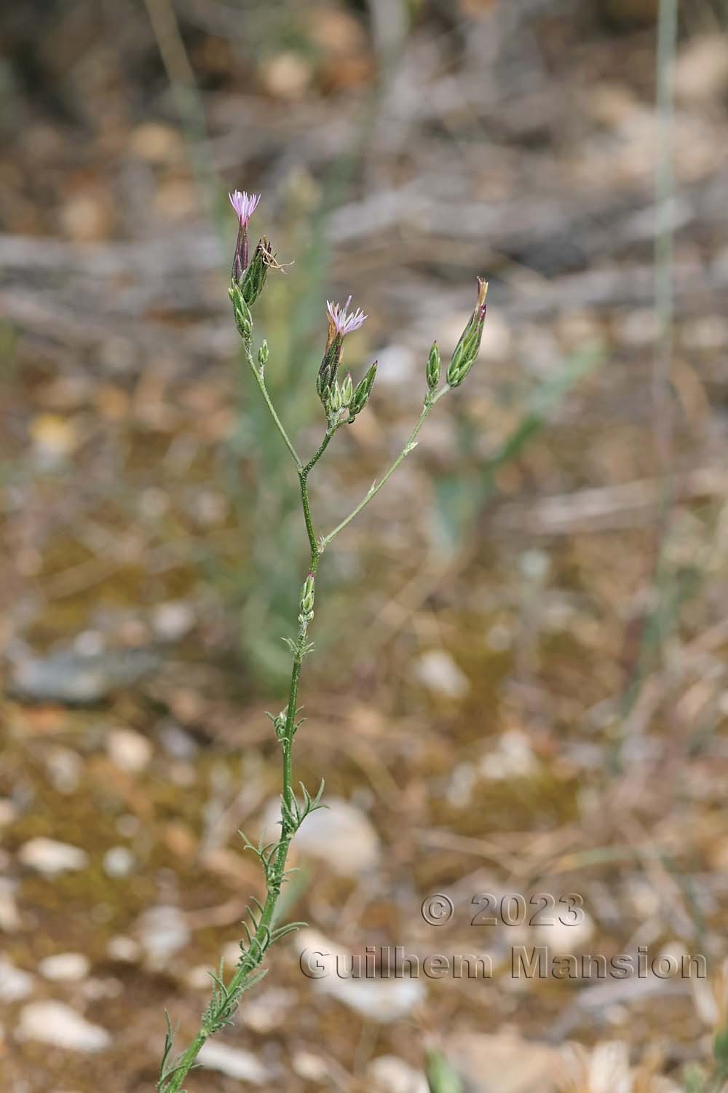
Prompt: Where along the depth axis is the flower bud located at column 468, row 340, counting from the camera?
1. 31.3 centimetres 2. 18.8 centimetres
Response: 1

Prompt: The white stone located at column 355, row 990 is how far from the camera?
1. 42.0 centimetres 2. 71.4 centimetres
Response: 1

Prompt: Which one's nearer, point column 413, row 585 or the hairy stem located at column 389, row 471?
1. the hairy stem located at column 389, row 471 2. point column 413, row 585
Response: 1

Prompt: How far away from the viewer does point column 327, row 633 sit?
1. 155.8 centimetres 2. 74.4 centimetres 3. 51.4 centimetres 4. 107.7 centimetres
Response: 3

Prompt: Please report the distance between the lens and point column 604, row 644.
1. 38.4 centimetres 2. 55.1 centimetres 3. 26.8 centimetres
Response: 2

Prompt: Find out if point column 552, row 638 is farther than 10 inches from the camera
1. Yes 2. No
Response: 1

